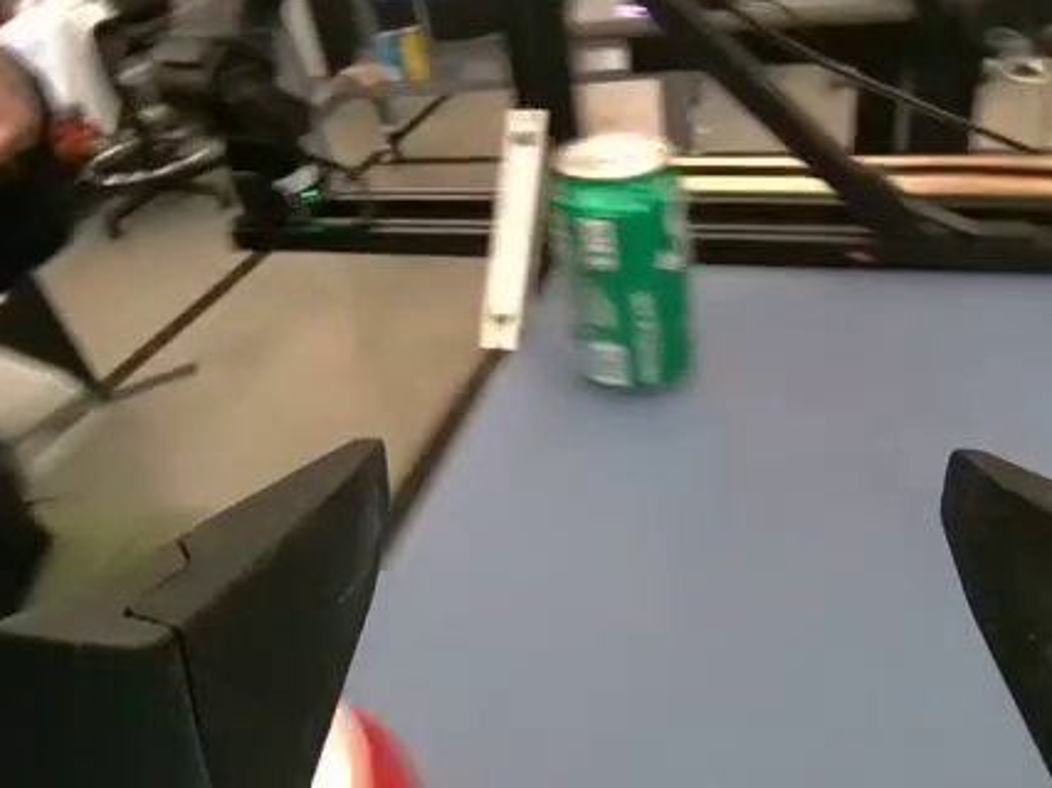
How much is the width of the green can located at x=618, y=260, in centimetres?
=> I'd say 5.9 centimetres.
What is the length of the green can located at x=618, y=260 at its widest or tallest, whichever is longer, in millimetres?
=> Roughly 130 millimetres at its longest.
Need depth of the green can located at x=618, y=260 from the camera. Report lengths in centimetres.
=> The camera is 37.4 centimetres from the green can located at x=618, y=260.
